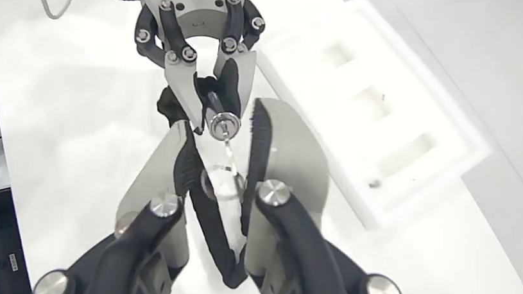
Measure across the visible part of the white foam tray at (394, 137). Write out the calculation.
Actual span ≈ 30.9 cm
Edge pixels: (312, 21), (433, 196)
Span in the image = √((433 - 312)² + (196 - 21)²) = 213 px
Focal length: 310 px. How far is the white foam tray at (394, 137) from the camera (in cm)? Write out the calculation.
Depth = focal length · actual span / span in the image = 310 · 30.9 / 213 = 45.0 cm
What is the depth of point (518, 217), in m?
0.98
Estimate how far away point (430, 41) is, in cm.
124.1
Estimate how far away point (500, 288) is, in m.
0.38
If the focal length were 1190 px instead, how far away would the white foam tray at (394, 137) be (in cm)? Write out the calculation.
Depth = focal length · actual span / span in the image = 1190 · 30.9 / 213 = 172.6 cm
